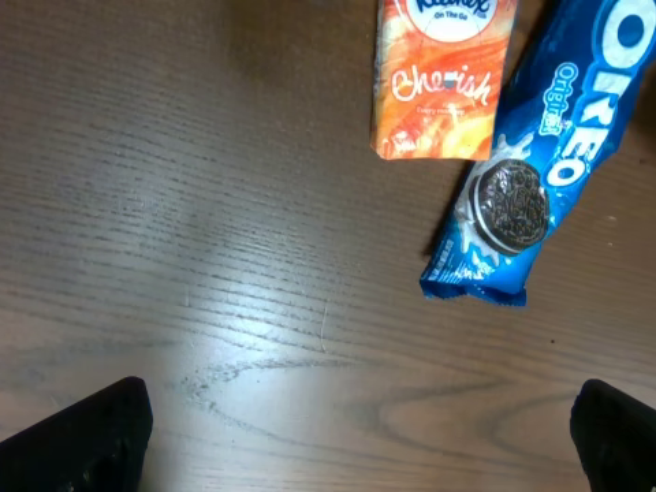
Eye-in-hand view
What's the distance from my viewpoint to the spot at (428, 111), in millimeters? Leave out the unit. 179
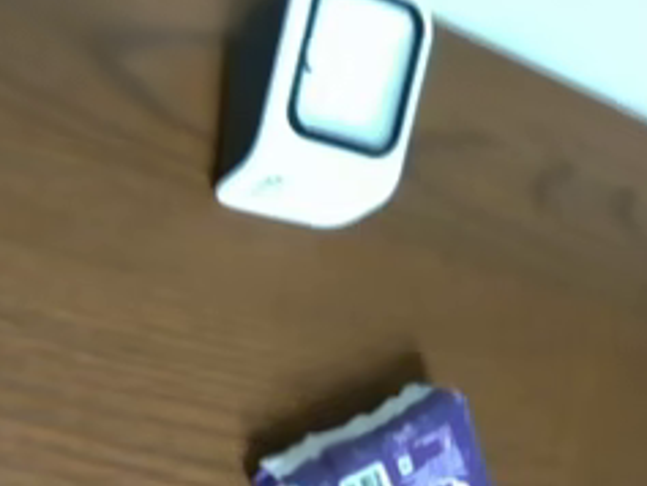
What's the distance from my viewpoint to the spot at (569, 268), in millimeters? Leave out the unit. 651
